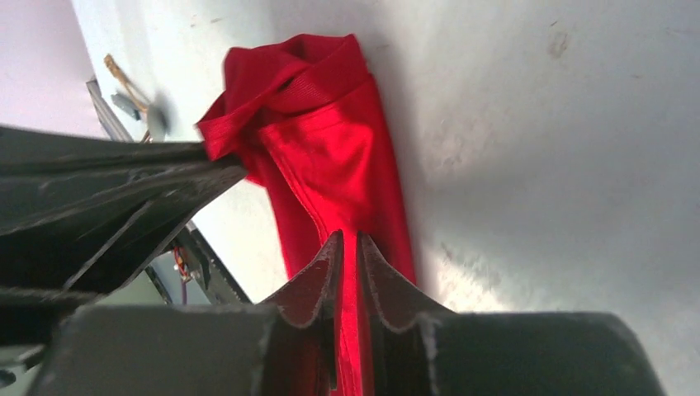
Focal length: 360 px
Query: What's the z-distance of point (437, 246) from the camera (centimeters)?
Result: 13.8 centimeters.
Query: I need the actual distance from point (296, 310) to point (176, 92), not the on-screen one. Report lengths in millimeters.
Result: 274 millimeters.
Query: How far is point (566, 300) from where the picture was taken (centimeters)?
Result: 10.6 centimeters.
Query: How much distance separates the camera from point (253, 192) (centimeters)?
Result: 25.0 centimeters.
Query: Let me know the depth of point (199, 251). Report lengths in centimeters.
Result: 42.9 centimeters.
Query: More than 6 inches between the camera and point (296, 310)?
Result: No.
